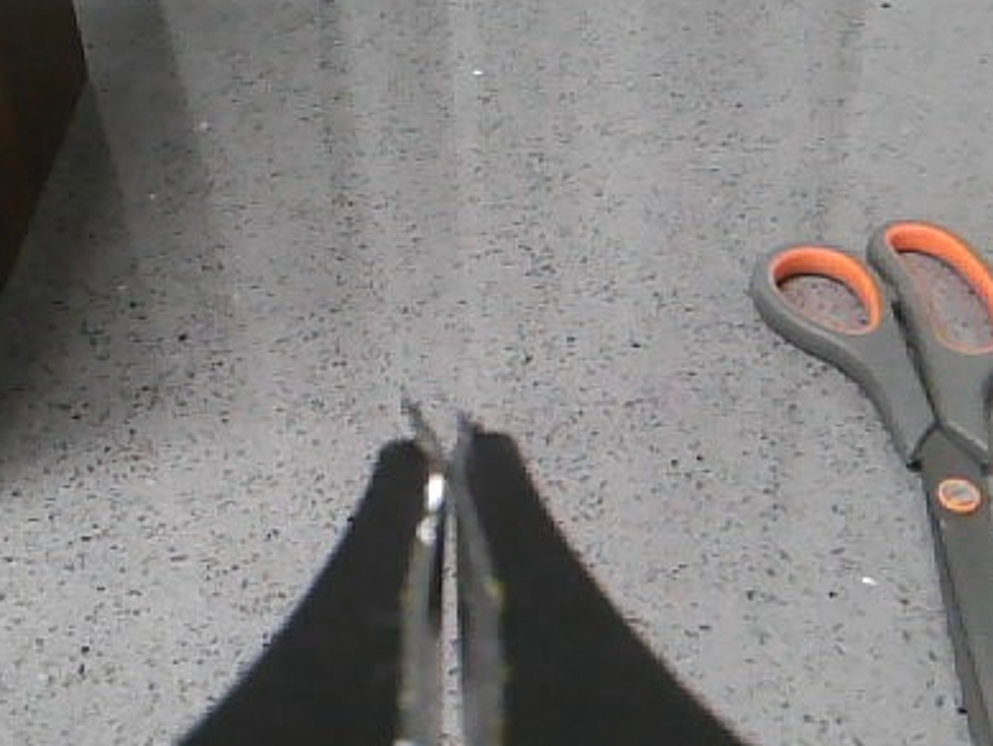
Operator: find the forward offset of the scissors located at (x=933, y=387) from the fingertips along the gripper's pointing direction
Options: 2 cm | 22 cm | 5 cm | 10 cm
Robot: 22 cm
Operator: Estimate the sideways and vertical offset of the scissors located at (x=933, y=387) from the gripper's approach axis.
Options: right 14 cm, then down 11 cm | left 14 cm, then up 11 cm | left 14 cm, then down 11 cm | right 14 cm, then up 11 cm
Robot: right 14 cm, then down 11 cm
